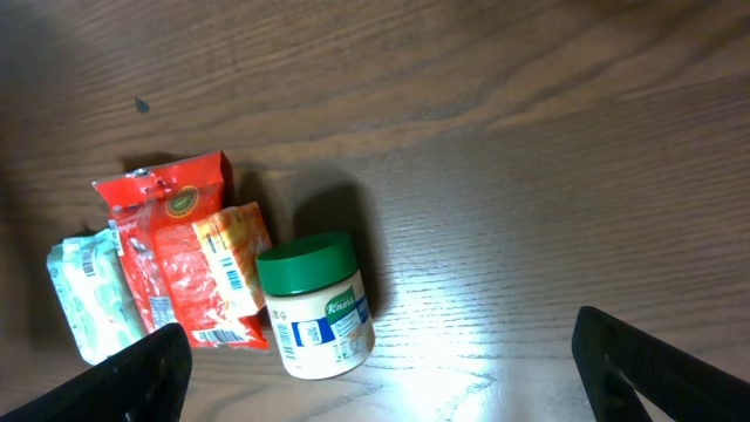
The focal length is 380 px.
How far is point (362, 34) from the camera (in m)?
0.254
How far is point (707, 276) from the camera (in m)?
0.228
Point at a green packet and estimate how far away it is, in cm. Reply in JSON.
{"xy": [84, 269], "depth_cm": 33.6}
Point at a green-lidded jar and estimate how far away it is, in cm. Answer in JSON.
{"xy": [308, 270], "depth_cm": 23.2}
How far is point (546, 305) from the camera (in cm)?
25.7
